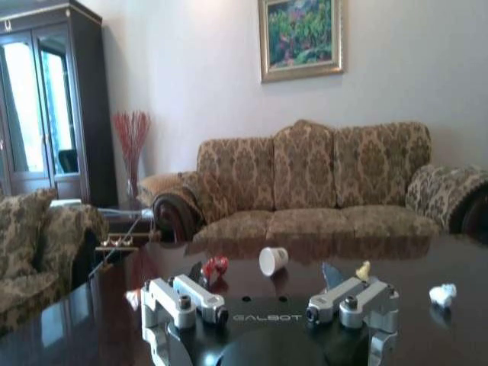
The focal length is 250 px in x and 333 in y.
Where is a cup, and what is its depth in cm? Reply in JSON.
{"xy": [273, 258], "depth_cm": 89.3}
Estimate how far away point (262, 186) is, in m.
2.28
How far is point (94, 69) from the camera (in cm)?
268.9
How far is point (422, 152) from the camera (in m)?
2.00
